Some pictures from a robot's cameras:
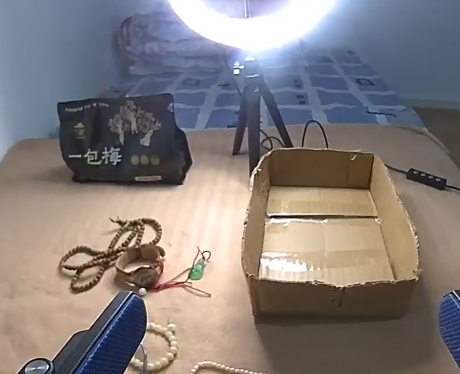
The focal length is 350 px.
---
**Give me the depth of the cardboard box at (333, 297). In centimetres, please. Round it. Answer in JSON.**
{"estimate_cm": 29}

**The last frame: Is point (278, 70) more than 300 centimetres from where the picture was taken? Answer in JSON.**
{"estimate": false}

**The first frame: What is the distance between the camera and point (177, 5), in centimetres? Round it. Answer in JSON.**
{"estimate_cm": 48}

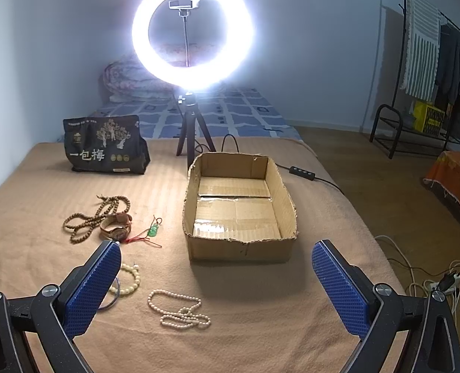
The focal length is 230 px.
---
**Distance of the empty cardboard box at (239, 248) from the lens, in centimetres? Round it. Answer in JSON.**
{"estimate_cm": 31}

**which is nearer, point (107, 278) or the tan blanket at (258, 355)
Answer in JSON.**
{"estimate": "point (107, 278)"}

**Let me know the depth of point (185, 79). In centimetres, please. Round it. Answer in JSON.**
{"estimate_cm": 46}

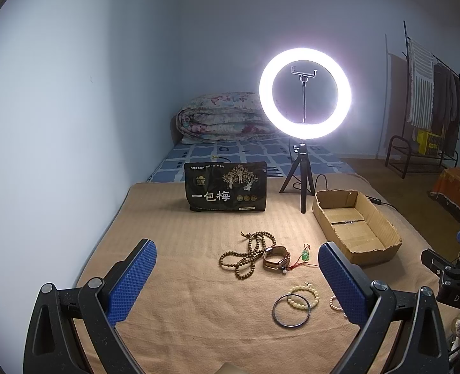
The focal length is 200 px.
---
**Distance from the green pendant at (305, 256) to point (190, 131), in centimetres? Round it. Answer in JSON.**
{"estimate_cm": 107}

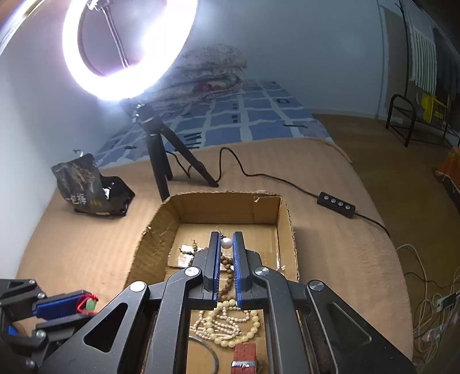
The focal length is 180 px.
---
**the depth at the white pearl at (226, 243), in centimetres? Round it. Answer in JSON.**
{"estimate_cm": 12}

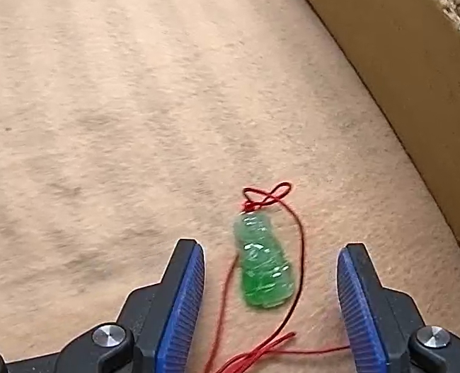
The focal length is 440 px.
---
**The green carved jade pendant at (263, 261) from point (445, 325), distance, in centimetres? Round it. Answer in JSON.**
{"estimate_cm": 7}

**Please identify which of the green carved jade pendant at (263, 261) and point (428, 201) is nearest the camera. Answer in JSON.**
{"estimate": "green carved jade pendant at (263, 261)"}

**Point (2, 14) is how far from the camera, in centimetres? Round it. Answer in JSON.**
{"estimate_cm": 16}

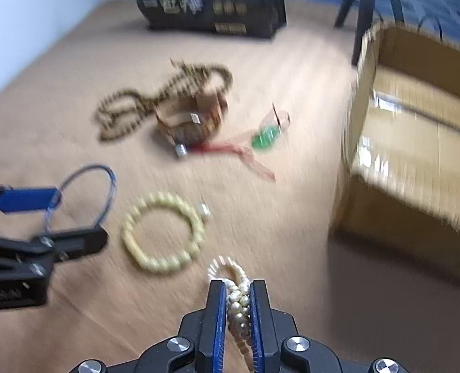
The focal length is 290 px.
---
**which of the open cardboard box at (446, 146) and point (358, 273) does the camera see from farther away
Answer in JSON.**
{"estimate": "open cardboard box at (446, 146)"}

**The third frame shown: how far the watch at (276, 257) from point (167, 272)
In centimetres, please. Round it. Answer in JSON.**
{"estimate_cm": 24}

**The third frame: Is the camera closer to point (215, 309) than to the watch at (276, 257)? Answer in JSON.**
{"estimate": true}

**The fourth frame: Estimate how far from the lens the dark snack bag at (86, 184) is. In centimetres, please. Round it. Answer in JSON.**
{"estimate_cm": 29}

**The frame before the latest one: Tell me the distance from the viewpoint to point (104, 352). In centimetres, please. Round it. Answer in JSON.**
{"estimate_cm": 8}

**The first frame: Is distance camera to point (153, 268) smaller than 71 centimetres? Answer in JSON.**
{"estimate": true}

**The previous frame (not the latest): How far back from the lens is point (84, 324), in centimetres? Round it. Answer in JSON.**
{"estimate_cm": 12}

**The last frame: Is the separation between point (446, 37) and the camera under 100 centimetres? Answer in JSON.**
{"estimate": true}

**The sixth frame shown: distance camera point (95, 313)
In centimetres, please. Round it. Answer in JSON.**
{"estimate_cm": 16}

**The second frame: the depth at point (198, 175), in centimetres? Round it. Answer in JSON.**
{"estimate_cm": 51}

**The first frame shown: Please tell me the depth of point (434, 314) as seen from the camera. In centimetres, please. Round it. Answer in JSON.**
{"estimate_cm": 30}

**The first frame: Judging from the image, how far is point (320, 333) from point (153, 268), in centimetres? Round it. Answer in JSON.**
{"estimate_cm": 20}

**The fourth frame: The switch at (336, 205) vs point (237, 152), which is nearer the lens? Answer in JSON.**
{"estimate": "switch at (336, 205)"}

